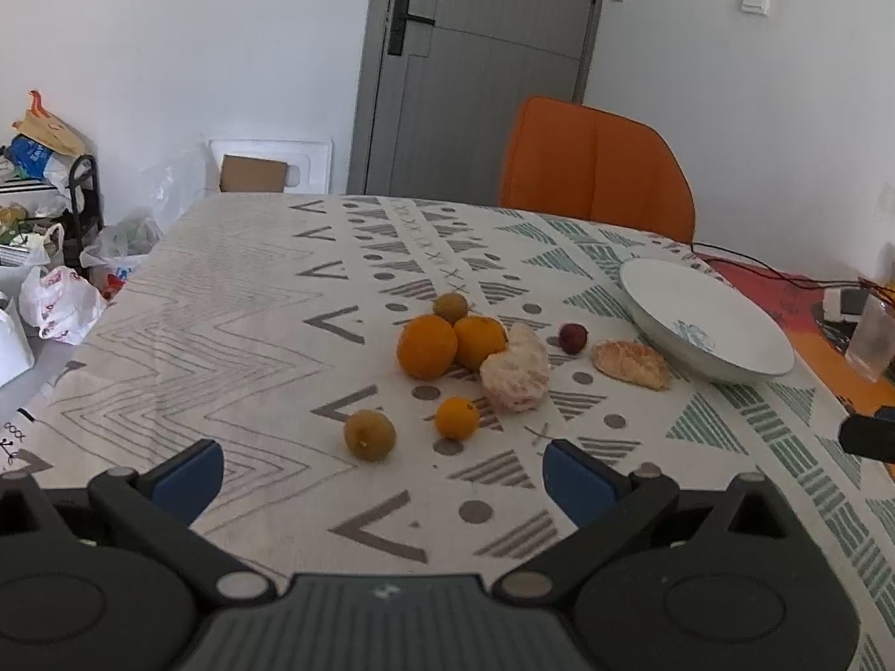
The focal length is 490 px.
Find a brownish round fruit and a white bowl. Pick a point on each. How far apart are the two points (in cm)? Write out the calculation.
Brownish round fruit: at (370, 435), depth ≈ 24.7 cm
White bowl: at (700, 320), depth ≈ 44.0 cm
Offset in the image plane ≈ 34.7 cm
Depth offset = 44.0 - 24.7 = 19.3 cm
Straight-line distance = √(offset in the image plane² + depth offset²) = √(34.7² + 19.3²) = 39.7 cm
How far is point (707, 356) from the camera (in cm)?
32.7
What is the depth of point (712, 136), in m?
1.051
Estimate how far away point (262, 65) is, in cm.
148.7
